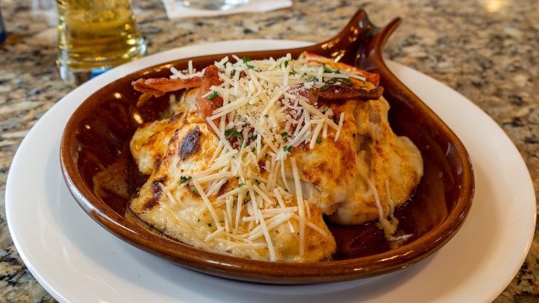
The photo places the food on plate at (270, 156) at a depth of 354 millimetres.
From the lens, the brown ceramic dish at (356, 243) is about 361 millimetres away.
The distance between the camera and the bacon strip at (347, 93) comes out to 367 millimetres.
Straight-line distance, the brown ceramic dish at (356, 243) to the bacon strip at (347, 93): 72 millimetres.
